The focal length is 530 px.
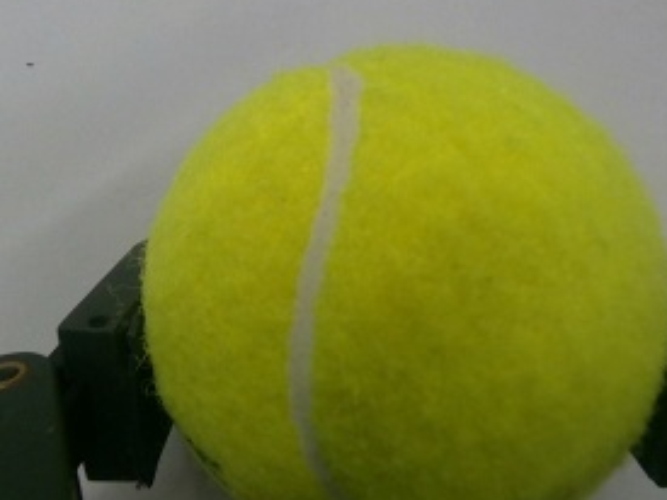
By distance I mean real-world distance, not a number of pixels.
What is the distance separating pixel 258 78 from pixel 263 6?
24 mm

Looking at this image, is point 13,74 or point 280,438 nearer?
point 280,438

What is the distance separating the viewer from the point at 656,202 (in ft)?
0.40

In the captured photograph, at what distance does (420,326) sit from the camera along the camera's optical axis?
4.1 centimetres

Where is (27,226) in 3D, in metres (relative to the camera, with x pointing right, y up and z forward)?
(-0.066, 0.005, 0.112)

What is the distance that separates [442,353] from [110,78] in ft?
0.39

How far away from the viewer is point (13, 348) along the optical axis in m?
0.10

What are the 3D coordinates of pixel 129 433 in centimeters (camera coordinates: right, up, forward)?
(-2.8, -2.5, 7.2)

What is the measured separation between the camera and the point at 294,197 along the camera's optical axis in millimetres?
42

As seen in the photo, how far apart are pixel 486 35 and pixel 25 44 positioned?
0.389ft

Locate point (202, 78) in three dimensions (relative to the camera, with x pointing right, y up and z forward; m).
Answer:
(-0.032, 0.042, 0.130)

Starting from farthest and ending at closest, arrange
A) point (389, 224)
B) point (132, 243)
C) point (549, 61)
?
point (549, 61) > point (132, 243) > point (389, 224)

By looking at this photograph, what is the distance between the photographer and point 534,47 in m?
0.14

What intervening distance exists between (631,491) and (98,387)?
9.5 cm

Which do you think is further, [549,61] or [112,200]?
[549,61]

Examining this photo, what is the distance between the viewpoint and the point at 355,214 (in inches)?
1.58

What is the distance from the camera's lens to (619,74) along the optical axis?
0.448ft

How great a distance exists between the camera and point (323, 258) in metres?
0.04

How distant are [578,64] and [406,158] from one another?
0.12 meters

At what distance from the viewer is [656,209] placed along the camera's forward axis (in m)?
0.12

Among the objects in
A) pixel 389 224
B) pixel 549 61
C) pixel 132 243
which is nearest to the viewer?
pixel 389 224

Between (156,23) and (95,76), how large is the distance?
2.2cm

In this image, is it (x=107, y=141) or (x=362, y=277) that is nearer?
(x=362, y=277)
